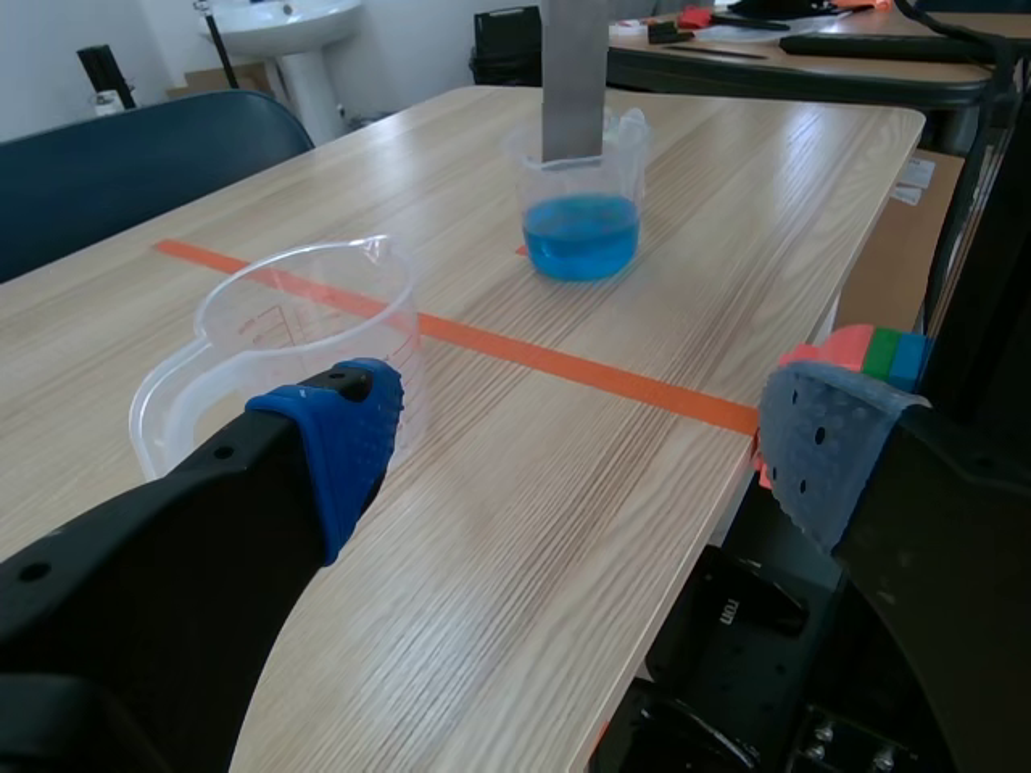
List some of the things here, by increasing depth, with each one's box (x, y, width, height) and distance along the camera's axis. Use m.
1. clear plastic measuring cup: [130, 237, 297, 241], 0.302 m
2. orange tape strip: [155, 240, 602, 195], 0.308 m
3. clear plastic measuring cup: [504, 108, 147, 172], 0.387 m
4. dark blue chair: [0, 90, 313, 192], 0.636 m
5. cardboard box: [166, 63, 109, 37], 2.234 m

